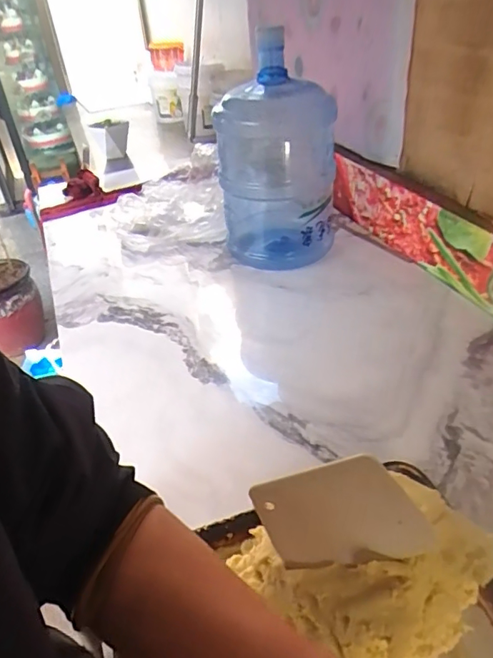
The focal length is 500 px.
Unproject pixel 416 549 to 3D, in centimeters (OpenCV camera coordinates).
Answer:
(12.6, 16.3, 36.9)

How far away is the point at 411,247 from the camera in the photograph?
1.185m

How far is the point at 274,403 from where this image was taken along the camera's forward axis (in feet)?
2.740

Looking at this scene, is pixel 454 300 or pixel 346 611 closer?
pixel 346 611

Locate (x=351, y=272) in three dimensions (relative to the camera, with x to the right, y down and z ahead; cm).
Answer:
(24.5, -13.1, 116.4)

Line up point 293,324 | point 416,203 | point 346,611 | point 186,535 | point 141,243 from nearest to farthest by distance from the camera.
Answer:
1. point 186,535
2. point 346,611
3. point 293,324
4. point 416,203
5. point 141,243

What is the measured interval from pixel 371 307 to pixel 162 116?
5.843ft

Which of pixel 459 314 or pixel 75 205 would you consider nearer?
pixel 459 314

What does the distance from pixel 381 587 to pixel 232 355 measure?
2.053 ft

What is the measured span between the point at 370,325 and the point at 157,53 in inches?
88.42

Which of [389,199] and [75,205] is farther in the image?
[75,205]

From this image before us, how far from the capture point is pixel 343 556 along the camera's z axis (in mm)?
393

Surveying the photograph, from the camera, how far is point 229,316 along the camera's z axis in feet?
3.607

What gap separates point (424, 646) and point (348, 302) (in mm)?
745

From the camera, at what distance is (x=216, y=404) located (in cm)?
86.3

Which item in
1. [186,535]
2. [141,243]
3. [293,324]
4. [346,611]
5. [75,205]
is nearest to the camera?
[186,535]

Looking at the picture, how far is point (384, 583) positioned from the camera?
14.69 inches

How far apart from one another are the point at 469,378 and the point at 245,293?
0.526m

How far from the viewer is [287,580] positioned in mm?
411

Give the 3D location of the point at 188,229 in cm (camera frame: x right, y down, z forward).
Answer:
(-15.9, -27.3, 136.9)

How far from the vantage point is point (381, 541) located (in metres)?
0.376

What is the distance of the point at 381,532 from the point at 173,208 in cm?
120.3

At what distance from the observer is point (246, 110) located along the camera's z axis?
1000 mm
